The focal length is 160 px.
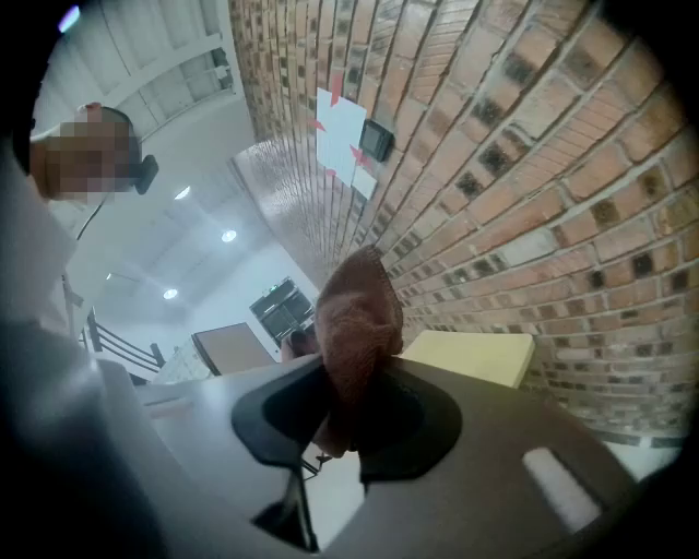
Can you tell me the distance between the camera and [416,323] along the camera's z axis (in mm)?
927

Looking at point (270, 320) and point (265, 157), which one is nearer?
point (265, 157)

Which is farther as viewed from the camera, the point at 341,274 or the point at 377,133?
the point at 377,133

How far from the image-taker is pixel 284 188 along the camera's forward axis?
124.4cm

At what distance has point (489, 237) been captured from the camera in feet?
0.99

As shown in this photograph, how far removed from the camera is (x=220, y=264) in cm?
477.1

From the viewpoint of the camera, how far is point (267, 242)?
214.55 inches

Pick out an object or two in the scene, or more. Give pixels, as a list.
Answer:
- brown cloth [356,318]

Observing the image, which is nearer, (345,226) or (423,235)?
(423,235)

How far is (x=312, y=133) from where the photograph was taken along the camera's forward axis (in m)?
0.52

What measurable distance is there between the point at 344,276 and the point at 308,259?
264.0 cm

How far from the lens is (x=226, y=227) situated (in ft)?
15.08

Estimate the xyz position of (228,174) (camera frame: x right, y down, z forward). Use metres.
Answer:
(-3.316, -2.688, 3.527)

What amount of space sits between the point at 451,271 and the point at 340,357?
50.4 cm

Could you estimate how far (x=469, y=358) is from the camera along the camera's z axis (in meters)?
0.45

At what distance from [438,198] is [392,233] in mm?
243

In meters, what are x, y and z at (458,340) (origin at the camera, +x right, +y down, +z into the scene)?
(0.446, 0.281, 0.579)

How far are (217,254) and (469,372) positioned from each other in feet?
21.66
